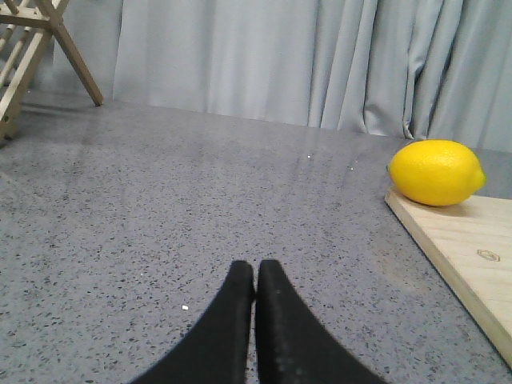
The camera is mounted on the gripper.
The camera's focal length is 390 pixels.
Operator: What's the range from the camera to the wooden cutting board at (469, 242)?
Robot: 34.3 cm
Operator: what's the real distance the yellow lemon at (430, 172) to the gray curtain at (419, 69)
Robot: 40.9 cm
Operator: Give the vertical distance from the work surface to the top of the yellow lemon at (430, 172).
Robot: 8.3 cm
